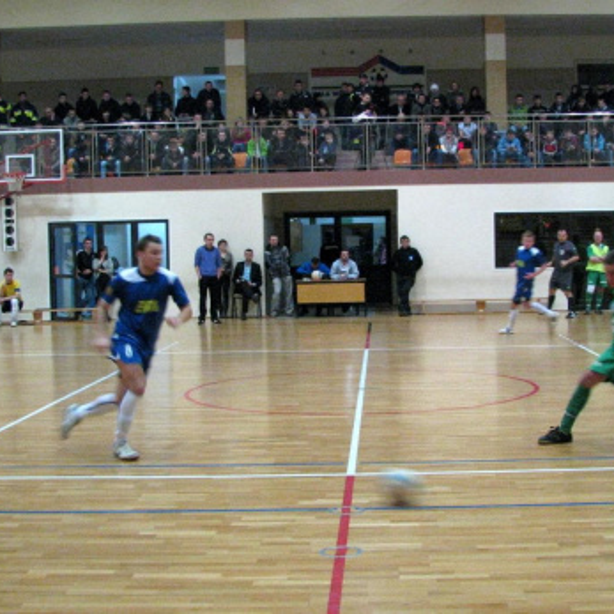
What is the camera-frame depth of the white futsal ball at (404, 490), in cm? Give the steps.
Edges: (380, 484), (422, 484)
Real size parallel to the image plane ~ 26.1 cm
Size in pixels = 422 - 380 = 42 px
Focal length ~ 960 px
Depth = focal length * real size / size in pixels = 960 * 26.1 / 42 = 596.6 cm
